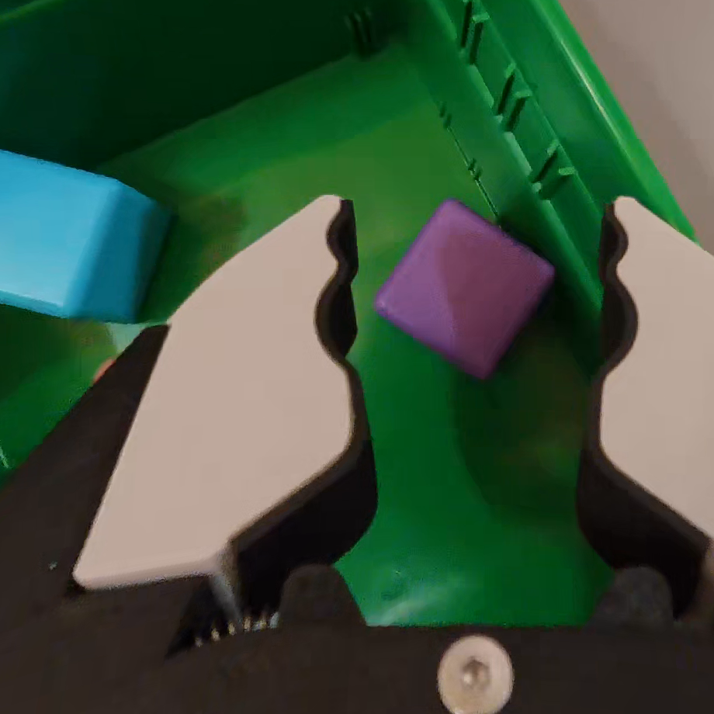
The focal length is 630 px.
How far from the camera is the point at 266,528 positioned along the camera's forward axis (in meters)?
0.072

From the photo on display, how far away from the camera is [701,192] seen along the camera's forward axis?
21.4 cm

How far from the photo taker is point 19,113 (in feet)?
0.646

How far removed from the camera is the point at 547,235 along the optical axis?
18.1 cm

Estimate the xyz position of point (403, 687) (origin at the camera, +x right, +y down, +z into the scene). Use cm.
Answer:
(0.5, 2.5, 5.5)

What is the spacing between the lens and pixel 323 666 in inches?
2.25

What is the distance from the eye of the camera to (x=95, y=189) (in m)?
0.194

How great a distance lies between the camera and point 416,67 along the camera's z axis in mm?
223

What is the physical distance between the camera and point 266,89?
22.9 centimetres

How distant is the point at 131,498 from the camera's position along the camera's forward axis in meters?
0.078
